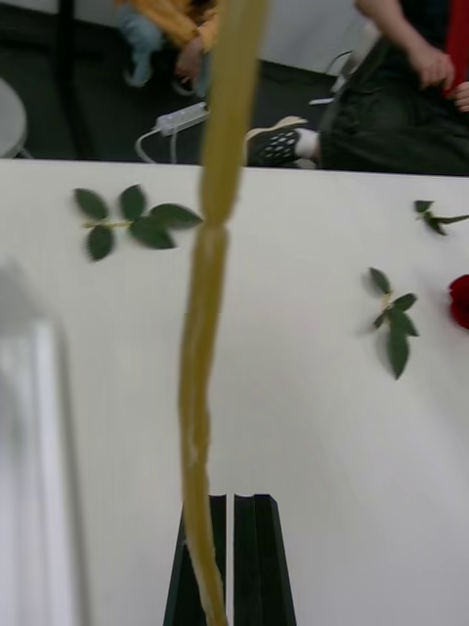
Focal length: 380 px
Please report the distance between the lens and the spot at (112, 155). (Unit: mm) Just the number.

1487

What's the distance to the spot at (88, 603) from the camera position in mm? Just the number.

286

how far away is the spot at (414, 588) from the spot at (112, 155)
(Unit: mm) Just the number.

1563

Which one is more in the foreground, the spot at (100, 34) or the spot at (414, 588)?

spot at (414, 588)

